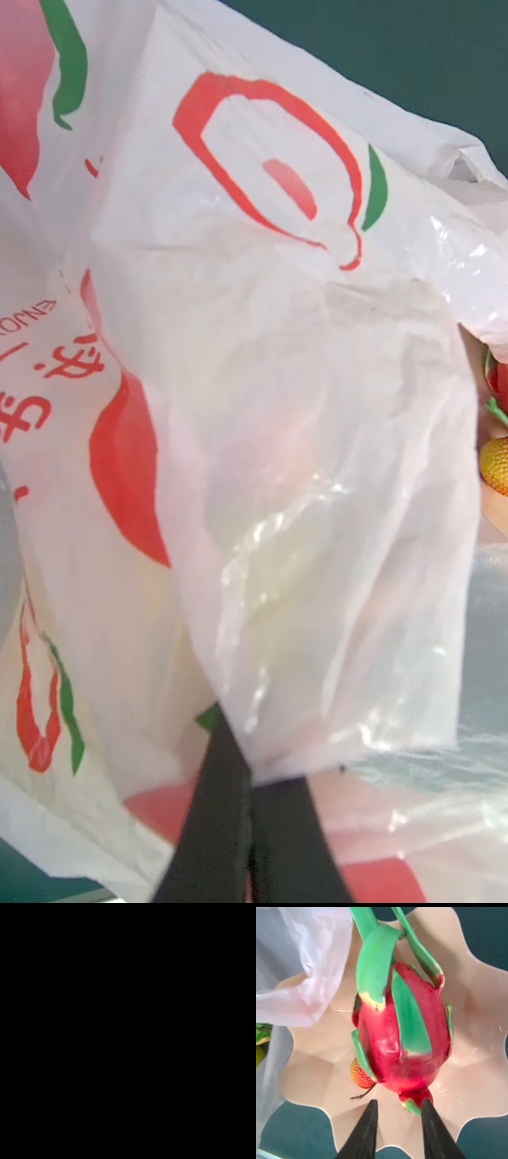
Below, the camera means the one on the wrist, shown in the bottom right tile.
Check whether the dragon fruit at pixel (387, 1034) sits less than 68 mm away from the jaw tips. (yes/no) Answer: yes
